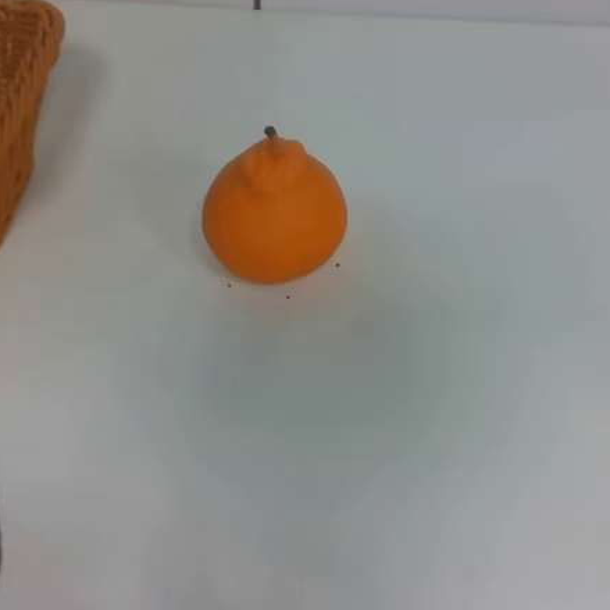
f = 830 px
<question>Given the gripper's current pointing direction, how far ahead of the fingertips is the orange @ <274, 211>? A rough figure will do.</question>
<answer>Something like 335 millimetres.</answer>
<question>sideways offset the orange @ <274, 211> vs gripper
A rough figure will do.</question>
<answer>That's 7 millimetres to the left.</answer>
